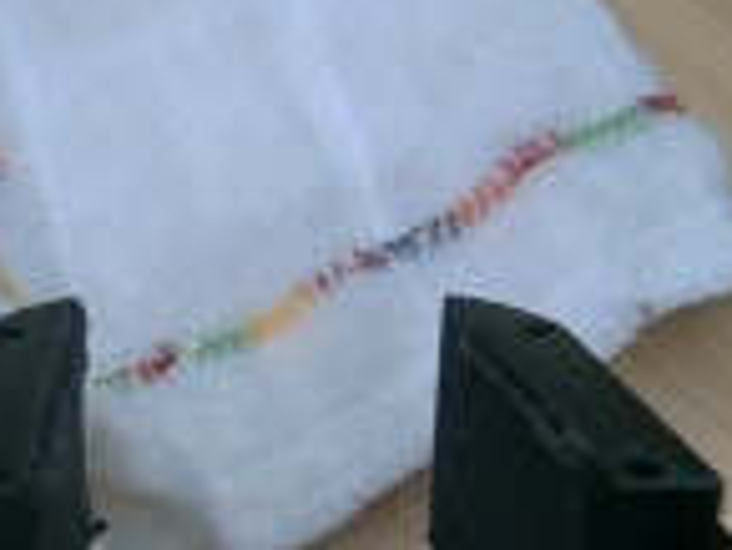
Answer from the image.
quick q: the cloth seen at (239, 83) under 23 cm from the cam?
=> Yes.
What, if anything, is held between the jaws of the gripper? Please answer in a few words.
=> Nothing appears to be gripped.
What depth does the camera see the point at (613, 73) at, in centimeters?
=> Roughly 17.8 cm.
Pick the nearer of the point at (578, 360) and the point at (507, 285).
=> The point at (578, 360).
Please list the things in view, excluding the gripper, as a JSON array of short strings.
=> ["white cloth with multicoloured stitching", "light brown surface"]
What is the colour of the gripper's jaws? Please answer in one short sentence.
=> The gripper's jaws are black.
